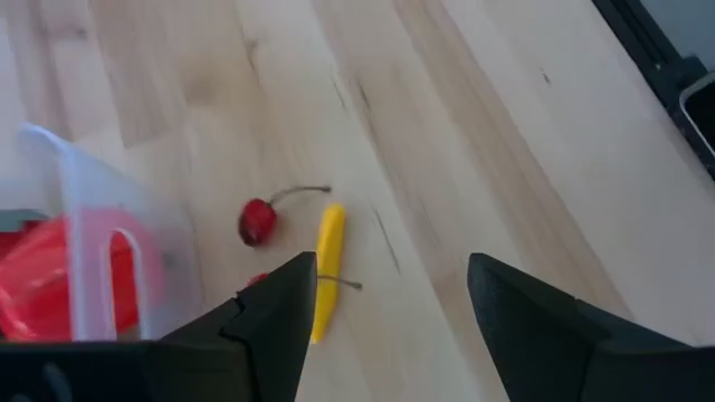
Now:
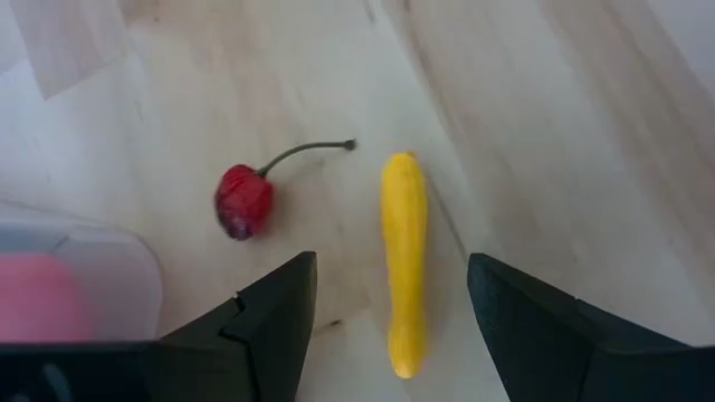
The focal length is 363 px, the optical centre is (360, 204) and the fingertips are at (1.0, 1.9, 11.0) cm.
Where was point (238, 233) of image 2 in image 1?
[251, 241]
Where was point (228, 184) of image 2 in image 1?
[249, 210]
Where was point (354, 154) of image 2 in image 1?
[328, 195]
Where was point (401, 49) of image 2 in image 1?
[363, 132]
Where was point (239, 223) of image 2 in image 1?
[253, 234]
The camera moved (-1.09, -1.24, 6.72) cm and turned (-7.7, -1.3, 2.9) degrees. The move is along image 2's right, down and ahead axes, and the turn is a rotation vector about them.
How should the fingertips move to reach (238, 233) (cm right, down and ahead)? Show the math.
Match in image 1: (251, 241)
Lens distortion: small
Corrected for the turn = (251, 241) rotated by (7.7, 1.3, -2.9) degrees = (261, 197)
Disparity in y = 197 - 233 = -36 px
Pixels from centre = 197 - 204 = -7 px
Depth = (focal length * move down - pixels from centre * move ahead) / disparity = (363 * (-1.24) - (-7) * 6.72) / (-36) = (-450.12 - (-47.04)) / (-36) = -403.08 / (-36) = 11.2 cm
Right of the camera = (x - centre x) * depth / focal length = (238 - 360) * 11.2 / 363 = -3.8 cm
Down from the camera = (y - centre y) * depth / focal length = (233 - 204) * 11.2 / 363 = 0.9 cm
From the fingertips = (right, down, depth) - fingertips = (-3.8, 0.9, 11.2) - (1.0, 1.9, 11.0) = (-4.8, -1.0, 0.2) cm
Between the fingers? maybe
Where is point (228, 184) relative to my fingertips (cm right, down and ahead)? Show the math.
Match in image 1: (249, 210)
Lens distortion: small
Corrected for the turn = (249, 210) rotated by (7.7, 1.3, -2.9) degrees = (257, 167)
Disparity in x = 257 - 228 = 29 px
Pixels from centre = 257 - 360 = -103 px
Depth = (focal length * move right - pixels from centre * move ahead) / disparity = (363 * (-1.09) - (-103) * 6.72) / 29 = (-395.67 - (-692.16)) / 29 = 296.49 / 29 = 10.2 cm
Right of the camera = (x - centre x) * depth / focal length = (228 - 360) * 10.2 / 363 = -3.7 cm
Down from the camera = (y - centre y) * depth / focal length = (184 - 204) * 10.2 / 363 = -0.6 cm
From the fingertips = (right, down, depth) - fingertips = (-3.7, -0.6, 10.2) - (1.0, 1.9, 11.0) = (-4.7, -2.5, -0.8) cm
Between the fingers? no
